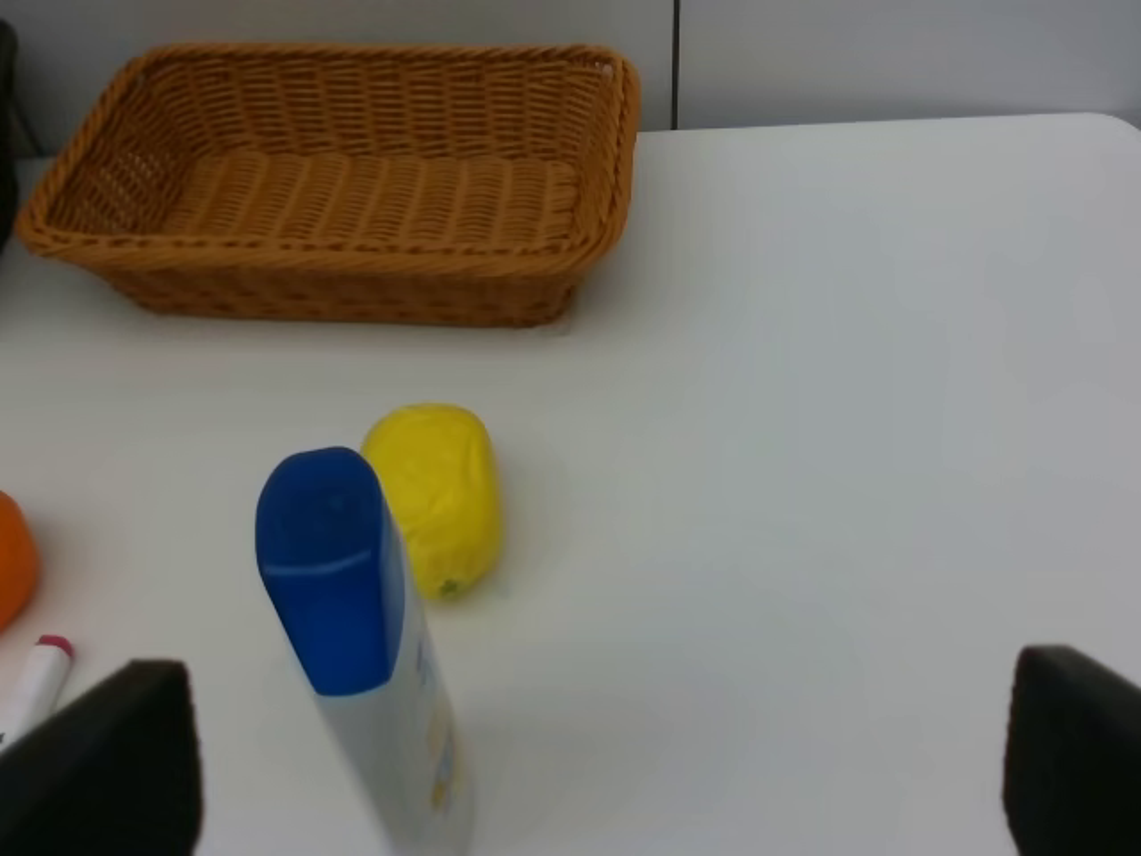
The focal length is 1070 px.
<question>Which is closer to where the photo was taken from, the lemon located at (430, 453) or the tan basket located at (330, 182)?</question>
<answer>lemon</answer>
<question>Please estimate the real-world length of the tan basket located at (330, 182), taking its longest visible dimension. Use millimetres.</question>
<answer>297</answer>
